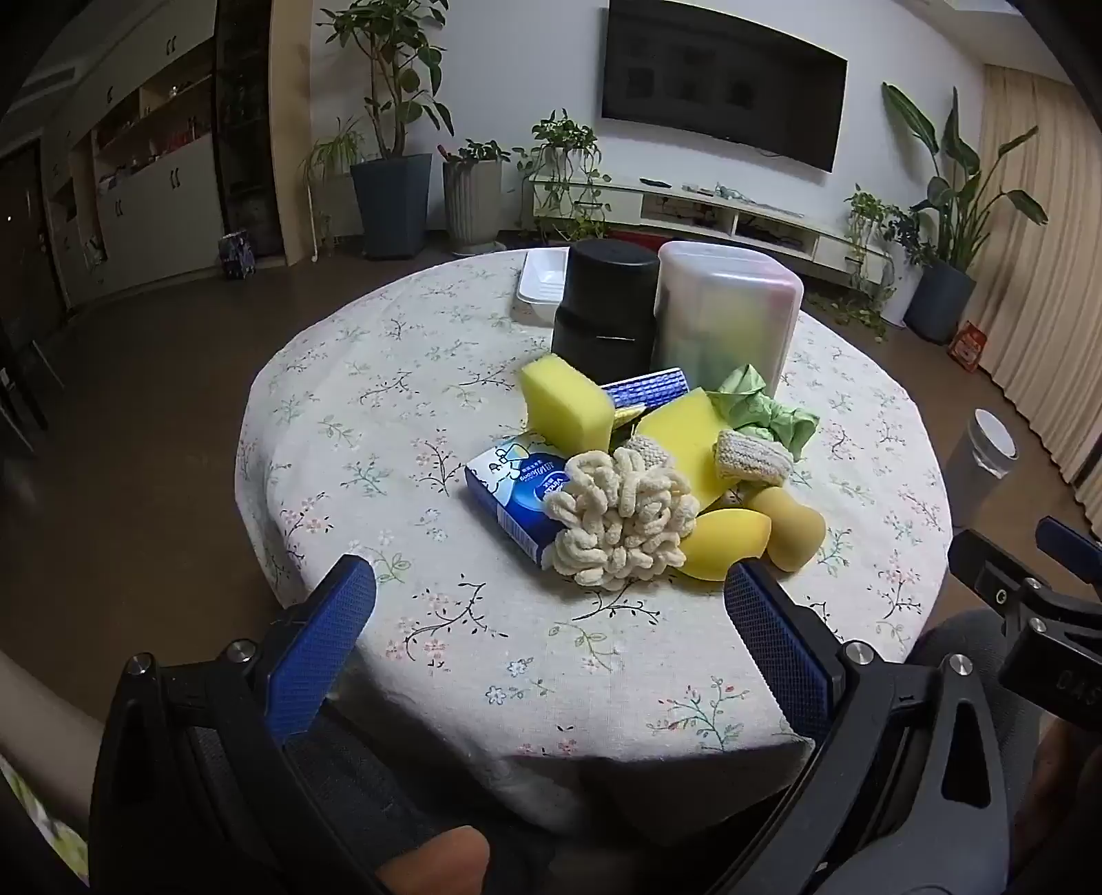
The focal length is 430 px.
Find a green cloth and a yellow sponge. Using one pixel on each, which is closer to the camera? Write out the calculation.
Green cloth: pixel (744, 402), depth: about 25.0 cm
Yellow sponge: pixel (572, 412), depth: about 22.4 cm
Depths: 22.4 < 25.0
Closer to the camera: yellow sponge
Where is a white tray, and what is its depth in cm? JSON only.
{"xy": [545, 265], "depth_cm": 49.9}
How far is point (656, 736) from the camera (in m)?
0.148
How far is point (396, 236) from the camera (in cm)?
183.0
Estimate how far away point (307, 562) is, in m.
0.209
